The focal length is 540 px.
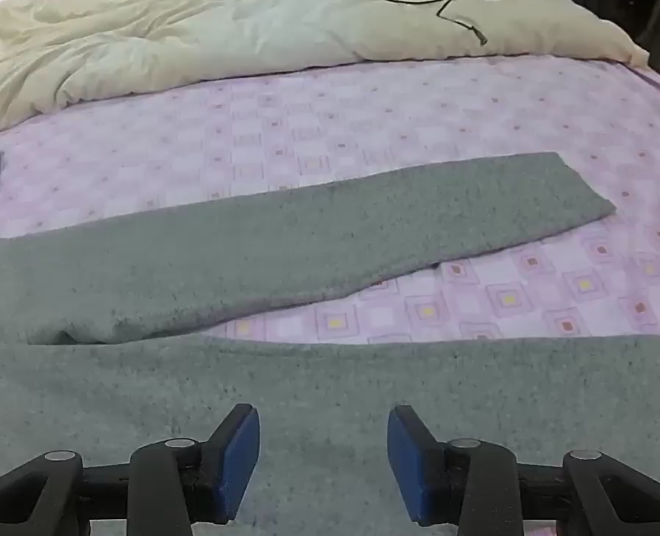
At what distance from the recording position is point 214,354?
424mm

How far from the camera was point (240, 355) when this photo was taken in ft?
1.391

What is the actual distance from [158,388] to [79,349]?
8.7 centimetres

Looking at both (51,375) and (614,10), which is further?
(614,10)

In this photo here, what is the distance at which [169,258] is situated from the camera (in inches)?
20.96

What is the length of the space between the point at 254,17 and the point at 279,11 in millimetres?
47

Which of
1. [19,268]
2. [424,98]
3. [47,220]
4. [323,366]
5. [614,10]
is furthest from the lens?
[614,10]

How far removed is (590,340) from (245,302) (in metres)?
0.295

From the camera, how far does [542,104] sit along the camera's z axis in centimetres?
74.3

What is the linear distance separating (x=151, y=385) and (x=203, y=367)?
0.045m

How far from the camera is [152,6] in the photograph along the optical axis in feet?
3.447

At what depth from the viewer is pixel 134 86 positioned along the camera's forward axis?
0.891m

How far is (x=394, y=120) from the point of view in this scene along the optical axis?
724 millimetres

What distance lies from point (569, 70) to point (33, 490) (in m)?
0.974

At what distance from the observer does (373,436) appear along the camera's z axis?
37.1 cm

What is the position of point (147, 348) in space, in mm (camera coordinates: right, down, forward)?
(-150, 65, 431)

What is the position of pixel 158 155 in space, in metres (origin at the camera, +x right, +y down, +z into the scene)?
(-0.232, -0.156, 0.715)

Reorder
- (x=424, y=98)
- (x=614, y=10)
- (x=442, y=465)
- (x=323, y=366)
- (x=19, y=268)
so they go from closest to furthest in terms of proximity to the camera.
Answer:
(x=442, y=465)
(x=323, y=366)
(x=19, y=268)
(x=424, y=98)
(x=614, y=10)

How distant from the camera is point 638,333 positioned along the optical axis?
42.0 centimetres

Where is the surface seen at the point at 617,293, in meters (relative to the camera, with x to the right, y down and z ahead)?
(0.263, 0.020, 0.457)

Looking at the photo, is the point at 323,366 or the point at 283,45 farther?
the point at 283,45

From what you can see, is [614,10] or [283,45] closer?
[283,45]

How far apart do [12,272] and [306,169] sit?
358 millimetres
